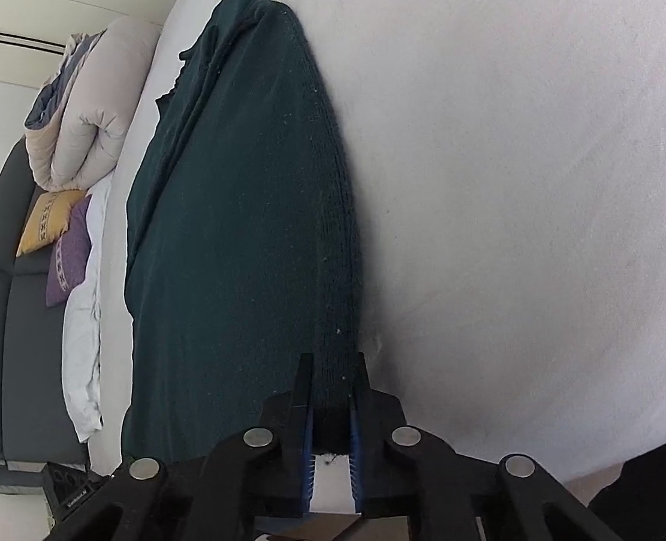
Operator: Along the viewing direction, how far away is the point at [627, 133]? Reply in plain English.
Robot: Somewhere near 7.0 centimeters.
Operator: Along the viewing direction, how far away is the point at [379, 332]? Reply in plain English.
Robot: Somewhere near 13.8 centimeters.
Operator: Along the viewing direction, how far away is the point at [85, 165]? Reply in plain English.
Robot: Somewhere near 146.5 centimeters.
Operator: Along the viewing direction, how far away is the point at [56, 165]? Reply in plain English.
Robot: Somewhere near 140.9 centimeters.
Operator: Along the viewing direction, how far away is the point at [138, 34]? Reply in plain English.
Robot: Somewhere near 142.8 centimeters.
